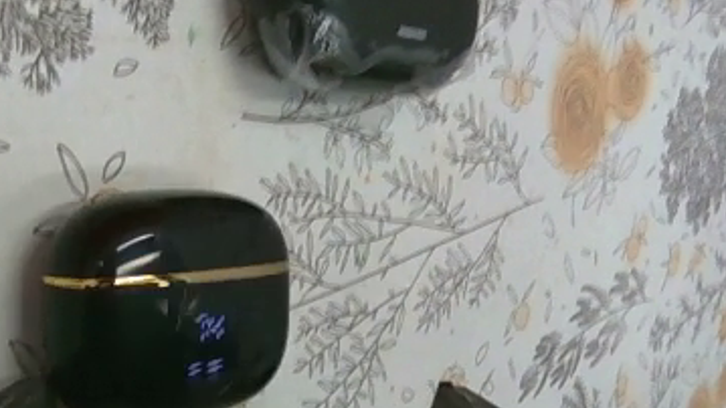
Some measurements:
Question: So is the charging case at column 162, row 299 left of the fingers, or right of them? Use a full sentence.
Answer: For alignment with the charging case at column 162, row 299, the direction of travel is left.

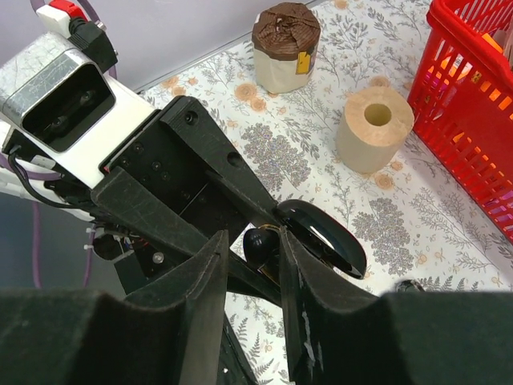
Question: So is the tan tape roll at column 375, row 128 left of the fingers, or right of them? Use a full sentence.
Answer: For alignment with the tan tape roll at column 375, row 128, the direction of travel is right.

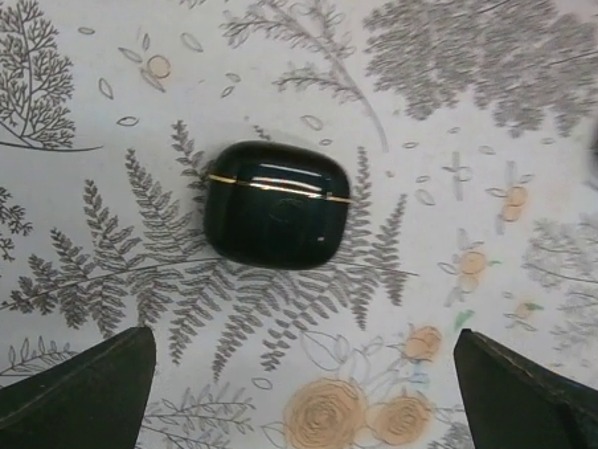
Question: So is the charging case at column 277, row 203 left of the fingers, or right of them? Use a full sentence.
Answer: For alignment with the charging case at column 277, row 203, the direction of travel is left.

